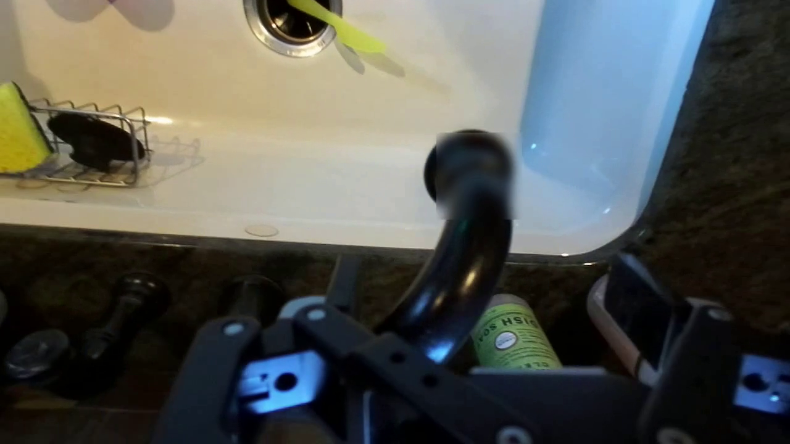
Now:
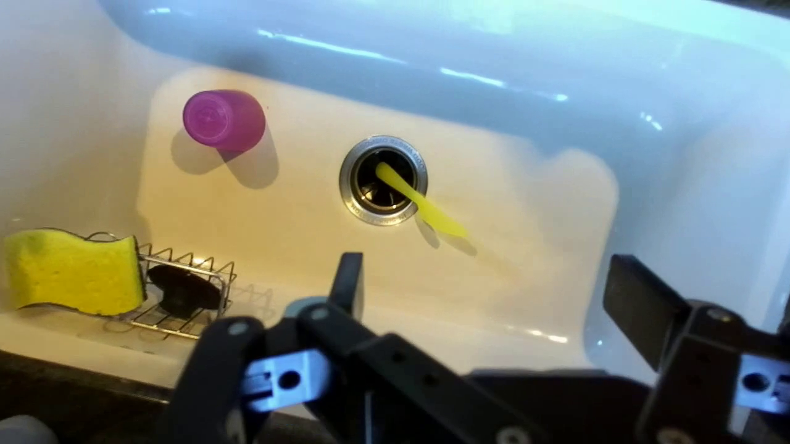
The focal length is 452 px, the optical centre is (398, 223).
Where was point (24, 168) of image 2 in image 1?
out of view
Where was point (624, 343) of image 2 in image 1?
[554, 141]
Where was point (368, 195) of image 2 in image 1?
[282, 26]
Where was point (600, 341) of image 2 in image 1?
[534, 145]
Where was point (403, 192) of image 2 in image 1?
[318, 15]
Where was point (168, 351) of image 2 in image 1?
[91, 199]
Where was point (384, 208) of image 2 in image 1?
[303, 39]
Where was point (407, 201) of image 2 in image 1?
[325, 26]
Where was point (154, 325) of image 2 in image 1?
[71, 178]
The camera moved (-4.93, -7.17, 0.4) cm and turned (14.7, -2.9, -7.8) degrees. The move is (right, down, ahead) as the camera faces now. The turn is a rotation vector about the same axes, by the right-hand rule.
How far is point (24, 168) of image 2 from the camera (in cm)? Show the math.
Match in image 1: out of view, so can't triangulate
Estimated depth ≈ 44.7 cm
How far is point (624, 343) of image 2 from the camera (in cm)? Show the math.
Match in image 1: (554, 141)
Lens distortion: small
Without the rotation = (554, 141) rotated by (-14.7, 2.9, 7.8) degrees = (581, 281)
Disparity in y = 281 - 343 = -62 px
Pixels from centre = 281 - 223 = 58 px
Depth = (focal length × move down - pixels from centre × move ahead) / disparity = (452 × (-7.17) - 58 × 0.4) / (-62) = (-3240.84 - 23.2) / (-62) = -3264.04 / (-62) = 52.6 cm
